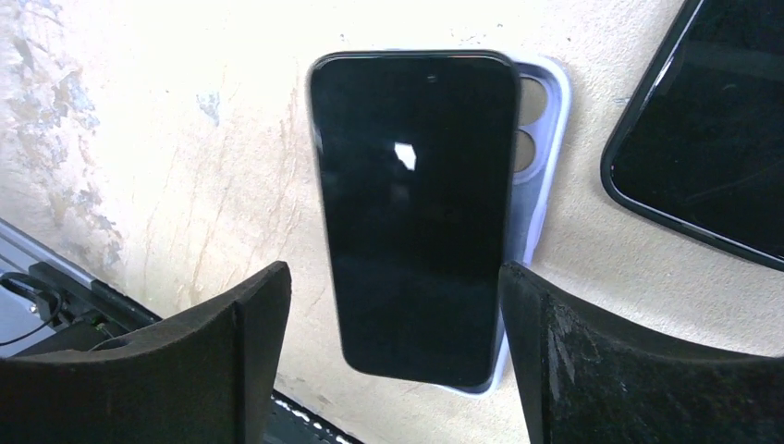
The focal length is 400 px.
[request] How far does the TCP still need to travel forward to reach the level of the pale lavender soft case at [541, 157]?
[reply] 2.9 centimeters or so.
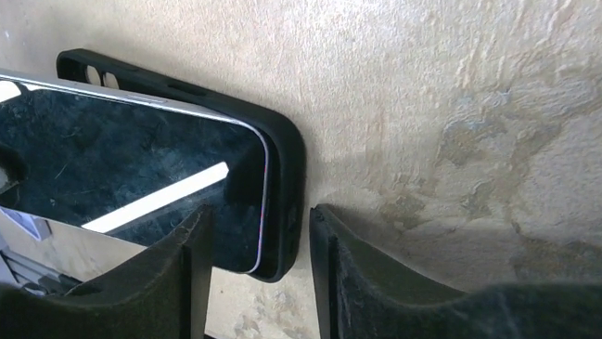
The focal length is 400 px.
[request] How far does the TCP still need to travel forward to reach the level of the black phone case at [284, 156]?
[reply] 0.8 centimeters or so.
